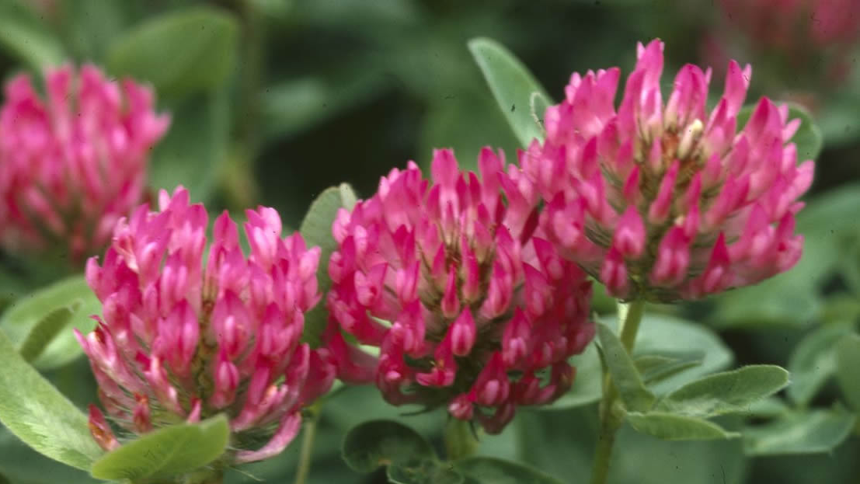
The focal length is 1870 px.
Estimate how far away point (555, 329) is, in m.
0.21
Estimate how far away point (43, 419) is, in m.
0.21
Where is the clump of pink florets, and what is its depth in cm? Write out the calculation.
Position in the image: (668, 183)
Edges: (530, 146), (794, 216)
Apparent size = √((794 − 530)² + (216 − 146)²) = 273 px
Physical size ≈ 2.9 cm
Distance from the camera = focal length × physical size / apparent size = 1870 × 2.9 / 273 = 19.9 cm
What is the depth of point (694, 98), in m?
0.20
